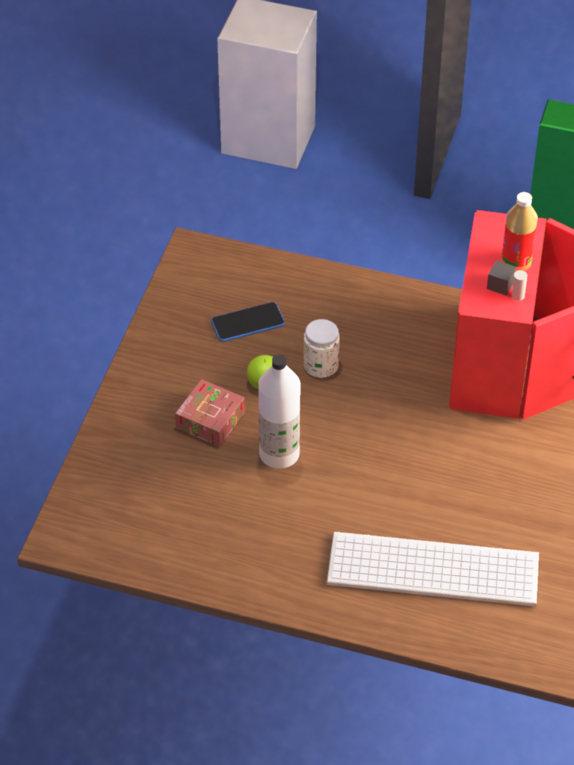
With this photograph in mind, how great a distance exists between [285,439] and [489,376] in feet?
1.556

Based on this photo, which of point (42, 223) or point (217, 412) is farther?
point (42, 223)

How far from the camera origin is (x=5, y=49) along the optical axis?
6546 mm

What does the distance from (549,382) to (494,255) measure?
1.009ft

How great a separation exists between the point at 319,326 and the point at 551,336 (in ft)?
1.751

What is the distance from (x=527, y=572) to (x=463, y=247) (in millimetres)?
2052

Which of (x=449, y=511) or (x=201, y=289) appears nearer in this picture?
(x=449, y=511)

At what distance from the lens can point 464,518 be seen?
4169 mm

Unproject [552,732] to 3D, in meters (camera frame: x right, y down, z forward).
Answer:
(0.662, 0.872, 4.845)

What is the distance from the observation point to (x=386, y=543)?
410.4 cm

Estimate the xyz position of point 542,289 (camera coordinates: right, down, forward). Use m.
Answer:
(0.587, -0.213, 4.463)

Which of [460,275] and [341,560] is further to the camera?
[460,275]

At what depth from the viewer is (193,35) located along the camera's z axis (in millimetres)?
6595

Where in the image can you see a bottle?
[519, 234]

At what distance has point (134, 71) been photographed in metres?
6.474

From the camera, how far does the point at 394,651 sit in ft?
12.958

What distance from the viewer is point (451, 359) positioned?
4462 mm

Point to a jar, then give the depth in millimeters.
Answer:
(321, 348), 4347 millimeters

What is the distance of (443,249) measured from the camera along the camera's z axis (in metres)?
5.936
